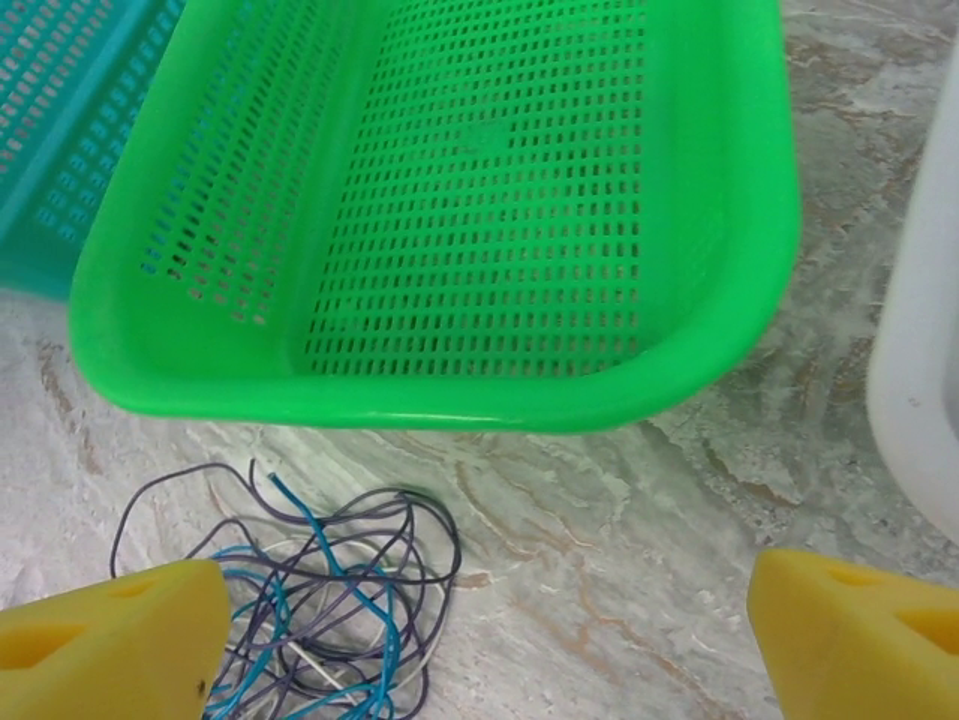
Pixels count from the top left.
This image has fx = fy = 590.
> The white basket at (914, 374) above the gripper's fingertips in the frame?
Yes.
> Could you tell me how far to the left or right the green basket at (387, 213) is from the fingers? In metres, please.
Looks like 0.052 m to the left.
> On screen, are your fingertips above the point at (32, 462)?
No.
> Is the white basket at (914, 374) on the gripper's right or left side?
Hmm, right.
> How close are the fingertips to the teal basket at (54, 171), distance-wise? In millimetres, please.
I'd put it at 291 mm.
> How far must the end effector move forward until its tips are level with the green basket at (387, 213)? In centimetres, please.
Approx. 25.6 cm.
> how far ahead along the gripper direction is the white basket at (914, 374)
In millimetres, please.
Looks like 40 mm.
